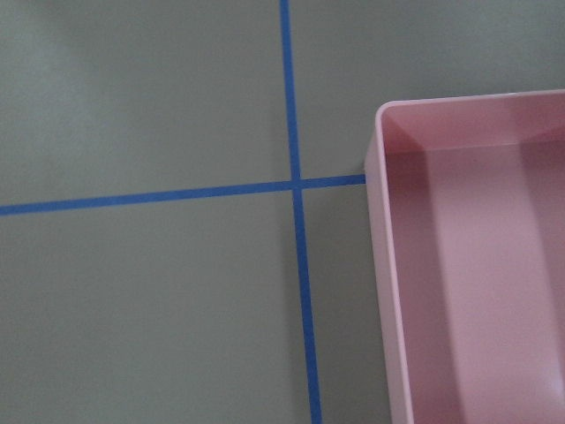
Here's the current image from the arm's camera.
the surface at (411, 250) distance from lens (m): 0.393
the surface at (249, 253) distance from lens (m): 0.399
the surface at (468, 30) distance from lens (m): 0.439
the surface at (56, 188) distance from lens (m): 0.412
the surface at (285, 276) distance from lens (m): 0.395
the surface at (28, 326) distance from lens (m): 0.391
